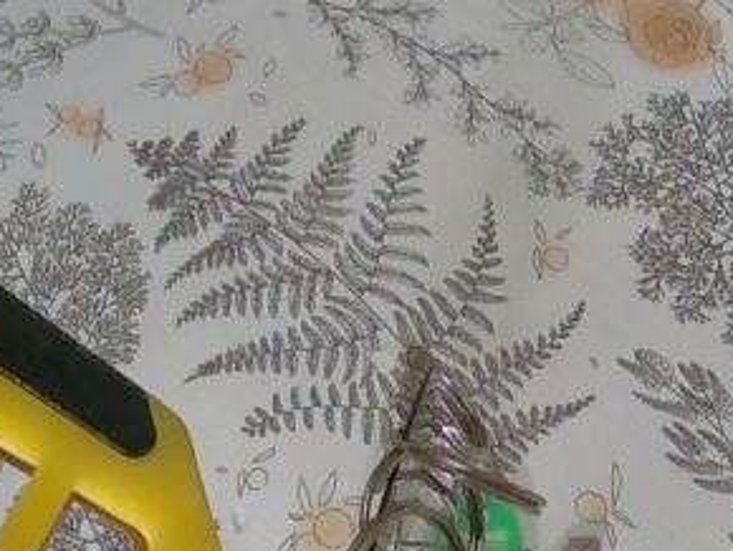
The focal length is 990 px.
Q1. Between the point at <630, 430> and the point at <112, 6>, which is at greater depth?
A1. The point at <112, 6> is the more distant one.

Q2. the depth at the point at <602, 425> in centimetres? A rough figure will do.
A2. That's 26 cm.

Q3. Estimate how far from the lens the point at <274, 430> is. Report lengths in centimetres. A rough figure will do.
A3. The camera is 26 cm from the point at <274, 430>.

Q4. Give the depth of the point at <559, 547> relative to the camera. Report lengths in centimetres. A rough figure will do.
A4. Somewhere near 24 cm.

